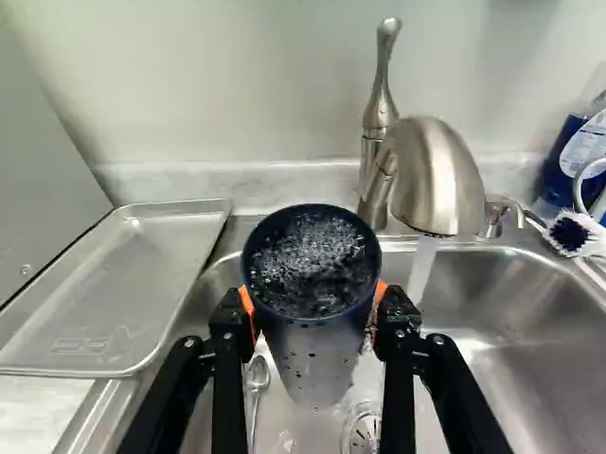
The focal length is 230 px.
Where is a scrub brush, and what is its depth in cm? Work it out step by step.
Position in the image: (575, 235)
Opposite edges: (574, 213), (574, 256)
Apparent span = 256 − 213 = 43 px
Physical span ≈ 6.4 cm
Distance from the camera = focal length × physical span ÷ apparent span = 230 × 6.4 ÷ 43 = 34.2 cm
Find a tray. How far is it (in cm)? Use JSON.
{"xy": [96, 316], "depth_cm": 28.3}
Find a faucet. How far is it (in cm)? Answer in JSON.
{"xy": [418, 156], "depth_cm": 13.9}
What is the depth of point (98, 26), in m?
0.314
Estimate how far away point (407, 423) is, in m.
0.085
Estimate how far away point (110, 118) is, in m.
0.395
